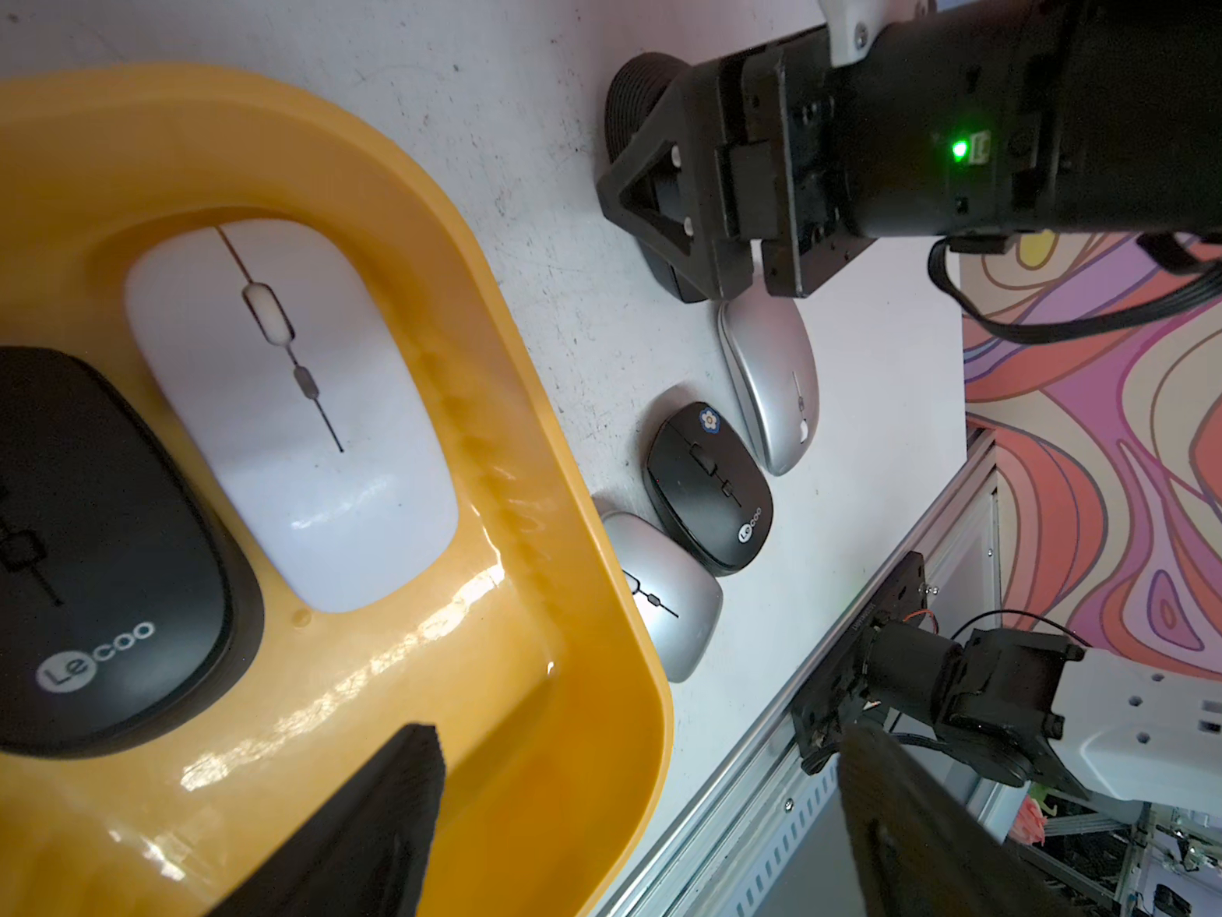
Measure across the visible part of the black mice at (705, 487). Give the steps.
Physical size: about 8.4 cm
Edges: (663, 423), (752, 559)
Apparent size = sqrt((752 - 663)^2 + (559 - 423)^2) = 163 px
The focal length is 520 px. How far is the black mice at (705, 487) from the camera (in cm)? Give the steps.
Distance from the camera = focal length * physical size / apparent size = 520 * 8.4 / 163 = 26.8 cm
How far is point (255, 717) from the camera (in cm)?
16.7
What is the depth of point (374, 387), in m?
0.153
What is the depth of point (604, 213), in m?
0.223
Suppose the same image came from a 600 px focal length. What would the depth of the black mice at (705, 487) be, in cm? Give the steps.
Distance from the camera = focal length * physical size / apparent size = 600 * 8.4 / 163 = 30.9 cm
